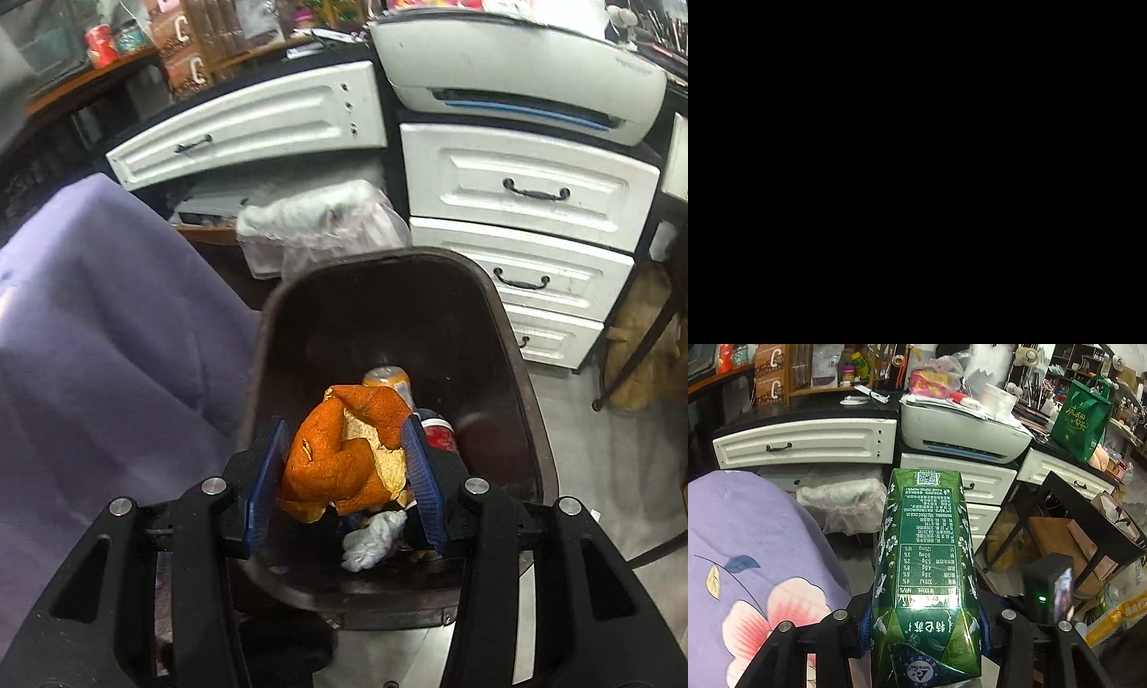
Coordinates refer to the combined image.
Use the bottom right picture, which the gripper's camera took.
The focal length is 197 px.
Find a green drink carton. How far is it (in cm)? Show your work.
Pixel: (926, 574)
Endpoints: (877, 580), (975, 578)
Size in pixels = √((975 - 877)² + (580 - 578)²) = 98 px
Actual size ≈ 4.3 cm
Distance = focal length · actual size / size in pixels = 197 · 4.3 / 98 = 8.6 cm
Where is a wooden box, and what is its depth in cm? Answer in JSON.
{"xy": [1068, 536], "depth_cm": 70.4}
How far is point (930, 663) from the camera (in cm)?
6.0
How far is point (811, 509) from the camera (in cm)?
64.1
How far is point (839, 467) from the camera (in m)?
0.684
